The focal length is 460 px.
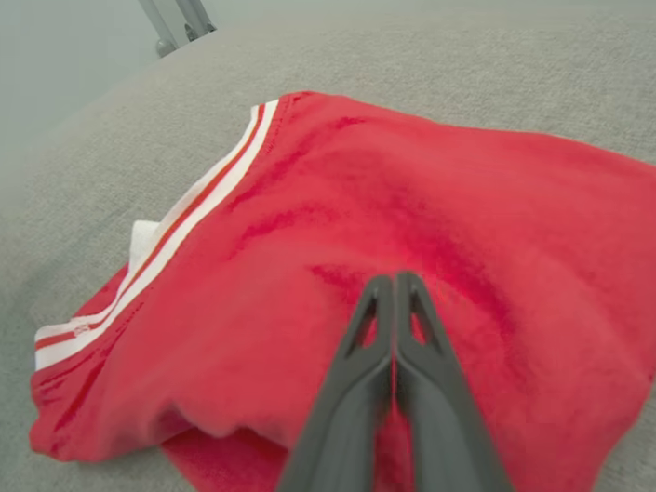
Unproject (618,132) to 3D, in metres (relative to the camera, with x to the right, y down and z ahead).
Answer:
(0.127, -0.050, 0.189)

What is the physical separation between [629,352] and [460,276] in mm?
45

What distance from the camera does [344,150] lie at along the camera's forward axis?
18.3cm

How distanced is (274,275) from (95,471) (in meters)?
0.11

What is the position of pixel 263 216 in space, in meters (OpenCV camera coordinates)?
(-0.024, -0.011, 0.181)

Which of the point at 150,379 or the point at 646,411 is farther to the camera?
the point at 150,379

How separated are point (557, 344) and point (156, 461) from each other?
14.3 cm

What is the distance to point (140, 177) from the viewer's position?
12.55 inches

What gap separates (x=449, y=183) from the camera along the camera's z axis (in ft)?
0.48

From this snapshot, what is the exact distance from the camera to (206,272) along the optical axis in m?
0.17

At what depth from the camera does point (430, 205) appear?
0.468 feet

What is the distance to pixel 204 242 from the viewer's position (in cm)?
18.6

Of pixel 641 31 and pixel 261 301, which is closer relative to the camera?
pixel 261 301

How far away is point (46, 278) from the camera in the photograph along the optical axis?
0.28 m

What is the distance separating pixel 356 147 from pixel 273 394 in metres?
0.10

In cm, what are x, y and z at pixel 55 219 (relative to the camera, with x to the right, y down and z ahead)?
(-18.1, -1.8, 32.6)

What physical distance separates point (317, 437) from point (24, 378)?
222mm

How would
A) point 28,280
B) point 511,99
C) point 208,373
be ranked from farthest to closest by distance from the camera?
point 28,280
point 511,99
point 208,373

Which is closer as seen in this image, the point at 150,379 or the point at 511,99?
the point at 150,379

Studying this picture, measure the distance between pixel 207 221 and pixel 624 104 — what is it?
19.7 centimetres

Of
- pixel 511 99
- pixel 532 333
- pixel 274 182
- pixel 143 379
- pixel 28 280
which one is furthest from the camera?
pixel 28 280

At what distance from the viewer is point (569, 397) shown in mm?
96

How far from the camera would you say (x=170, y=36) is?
1.16 meters
